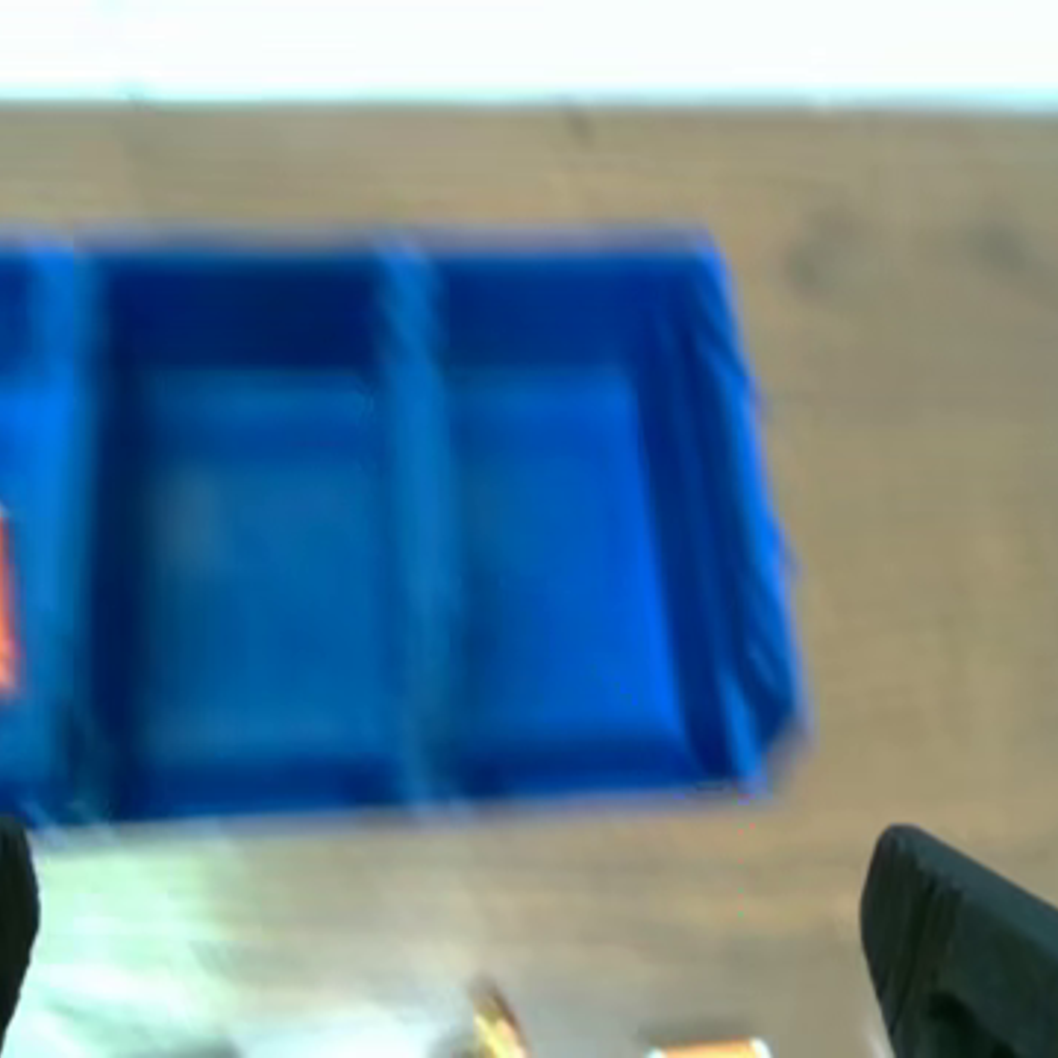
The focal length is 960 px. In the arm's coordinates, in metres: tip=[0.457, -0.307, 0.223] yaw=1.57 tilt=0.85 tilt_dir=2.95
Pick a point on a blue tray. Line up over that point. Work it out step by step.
Blue tray: at (745, 559)
Going straight down, the gripper lands at: (321, 888)
Offset right in the image ≈ 0.112 m
Offset up in the image ≈ 0.094 m
Image right, in the arm's axes = (cos(yaw), sin(yaw)) = (cos(1.57), sin(1.57)) = (0.001, 1.000)
Image up, in the arm's axes = (-sin(yaw), cos(yaw)) = (-1.000, 0.001)
Move = offset right · image right + offset up · image up = 0.112 · (0.001, 1.000) + 0.094 · (-1.000, 0.001) = (-0.094, 0.112) m
Target = tip + move = (0.457, -0.307) + (-0.094, 0.112) = (0.363, -0.195) m
Length of the move = √((-0.094)² + 0.112²) = 0.146 m
Lined up already (within 0.02 m)? 0.146 ≥ 0.02, so no
